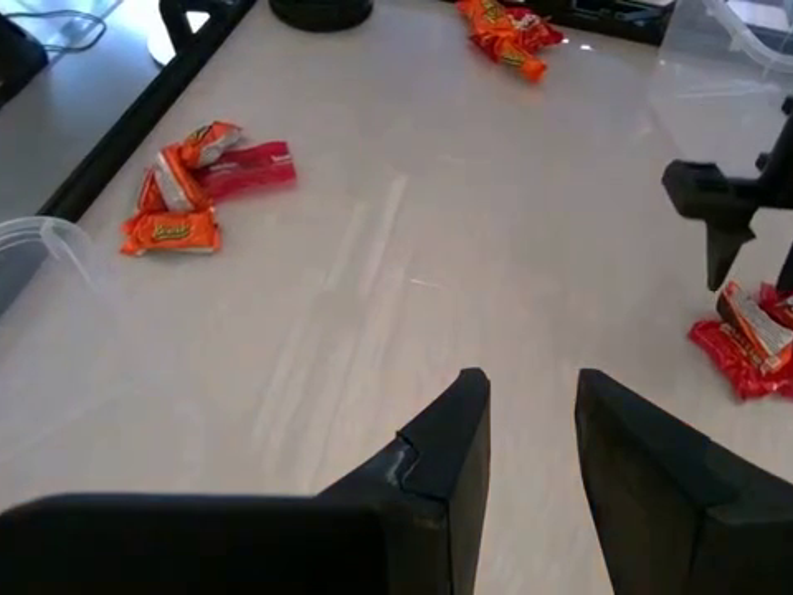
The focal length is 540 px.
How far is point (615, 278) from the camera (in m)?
0.488
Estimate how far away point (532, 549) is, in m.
0.358
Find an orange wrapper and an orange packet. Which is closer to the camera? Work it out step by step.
Orange wrapper: pixel (184, 232), depth ≈ 44.6 cm
Orange packet: pixel (217, 138), depth ≈ 50.0 cm
Compare the depths: 44.6 < 50.0
Answer: orange wrapper
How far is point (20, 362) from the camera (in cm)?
39.0
